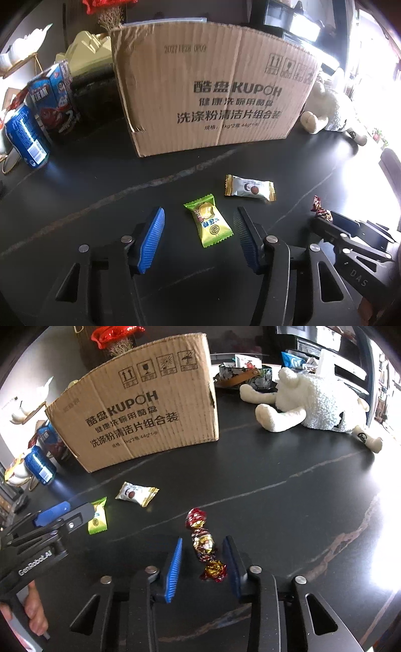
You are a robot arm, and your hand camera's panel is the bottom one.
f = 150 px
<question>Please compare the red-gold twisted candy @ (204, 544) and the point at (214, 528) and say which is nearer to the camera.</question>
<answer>red-gold twisted candy @ (204, 544)</answer>
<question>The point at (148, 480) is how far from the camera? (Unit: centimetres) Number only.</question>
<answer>18.5</answer>
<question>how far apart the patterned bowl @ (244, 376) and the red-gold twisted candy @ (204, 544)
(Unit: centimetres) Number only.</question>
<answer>36.6</answer>
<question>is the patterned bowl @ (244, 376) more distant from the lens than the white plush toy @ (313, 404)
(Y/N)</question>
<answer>Y</answer>
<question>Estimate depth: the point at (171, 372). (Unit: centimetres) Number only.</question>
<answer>11.6</answer>
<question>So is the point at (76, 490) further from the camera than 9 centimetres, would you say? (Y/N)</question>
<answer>Y</answer>
